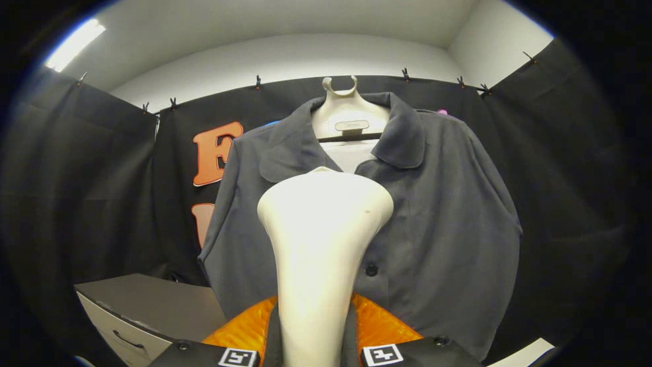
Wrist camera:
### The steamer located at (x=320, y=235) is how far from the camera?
4.5 inches.

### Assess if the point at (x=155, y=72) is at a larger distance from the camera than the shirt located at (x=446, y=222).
Yes.

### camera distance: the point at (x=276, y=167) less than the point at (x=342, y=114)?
Yes.

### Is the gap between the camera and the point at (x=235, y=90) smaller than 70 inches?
Yes.

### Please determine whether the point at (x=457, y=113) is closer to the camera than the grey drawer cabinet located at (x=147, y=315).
No.

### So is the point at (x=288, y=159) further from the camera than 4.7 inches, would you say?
Yes.

